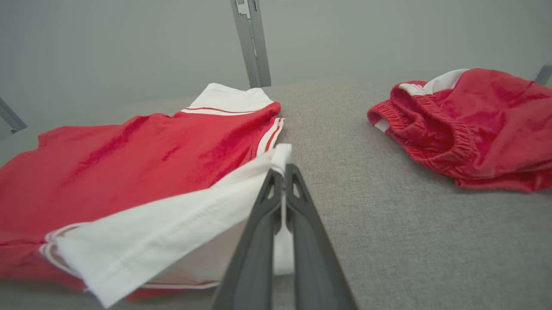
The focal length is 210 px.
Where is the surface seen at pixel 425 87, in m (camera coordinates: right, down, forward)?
(0.170, -0.074, 0.236)

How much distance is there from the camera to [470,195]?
0.18 m

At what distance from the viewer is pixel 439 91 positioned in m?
0.24

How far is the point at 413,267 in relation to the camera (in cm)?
14.9

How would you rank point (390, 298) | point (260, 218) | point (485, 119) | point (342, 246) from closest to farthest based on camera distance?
point (260, 218), point (390, 298), point (342, 246), point (485, 119)

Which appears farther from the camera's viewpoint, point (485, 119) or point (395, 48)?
point (395, 48)

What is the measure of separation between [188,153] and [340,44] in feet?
1.99

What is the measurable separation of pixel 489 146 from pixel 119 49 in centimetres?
90.0

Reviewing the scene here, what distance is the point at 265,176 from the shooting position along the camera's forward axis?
97 mm

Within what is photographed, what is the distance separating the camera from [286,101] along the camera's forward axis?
0.35m

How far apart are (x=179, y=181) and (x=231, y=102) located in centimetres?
17.3

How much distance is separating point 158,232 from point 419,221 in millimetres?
190

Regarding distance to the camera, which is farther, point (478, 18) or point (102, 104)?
point (102, 104)

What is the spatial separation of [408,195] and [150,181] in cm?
26.1

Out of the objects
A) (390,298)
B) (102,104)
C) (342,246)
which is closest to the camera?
(390,298)

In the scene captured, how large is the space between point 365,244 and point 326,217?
0.116 ft

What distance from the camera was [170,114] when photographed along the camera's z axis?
37.1cm

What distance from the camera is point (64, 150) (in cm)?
30.1

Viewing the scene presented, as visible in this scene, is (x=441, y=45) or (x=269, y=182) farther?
(x=441, y=45)

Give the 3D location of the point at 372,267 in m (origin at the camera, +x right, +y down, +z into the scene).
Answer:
(0.072, 0.084, 0.153)

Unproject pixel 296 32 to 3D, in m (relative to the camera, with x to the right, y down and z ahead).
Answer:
(0.065, -0.366, 0.637)

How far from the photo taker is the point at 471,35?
621 millimetres

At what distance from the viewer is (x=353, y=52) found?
0.67 meters
